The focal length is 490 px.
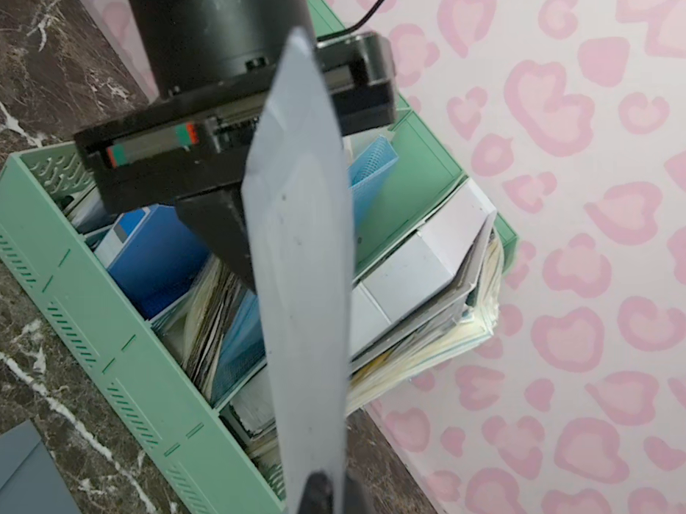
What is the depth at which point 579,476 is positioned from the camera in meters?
0.587

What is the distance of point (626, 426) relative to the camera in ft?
1.814

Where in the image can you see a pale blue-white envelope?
(300, 274)

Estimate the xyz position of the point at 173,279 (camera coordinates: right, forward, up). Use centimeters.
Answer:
(-15.4, 44.4, -1.8)

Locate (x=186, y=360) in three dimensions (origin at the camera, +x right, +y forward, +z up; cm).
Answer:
(-12.4, 39.1, -7.5)

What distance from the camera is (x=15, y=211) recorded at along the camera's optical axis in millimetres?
386

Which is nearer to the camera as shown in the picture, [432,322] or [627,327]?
[432,322]

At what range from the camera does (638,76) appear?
464 mm

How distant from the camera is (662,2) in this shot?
44.2 cm

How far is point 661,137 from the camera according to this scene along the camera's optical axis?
1.542 ft

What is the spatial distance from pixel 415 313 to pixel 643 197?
273 millimetres

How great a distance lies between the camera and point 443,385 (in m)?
0.624

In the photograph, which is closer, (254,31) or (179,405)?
(254,31)

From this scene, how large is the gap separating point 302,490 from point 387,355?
1.023 ft

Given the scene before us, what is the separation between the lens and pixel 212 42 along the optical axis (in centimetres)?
14.2

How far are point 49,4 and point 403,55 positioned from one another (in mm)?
476

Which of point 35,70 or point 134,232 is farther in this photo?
point 35,70

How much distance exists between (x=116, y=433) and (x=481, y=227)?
0.357 metres
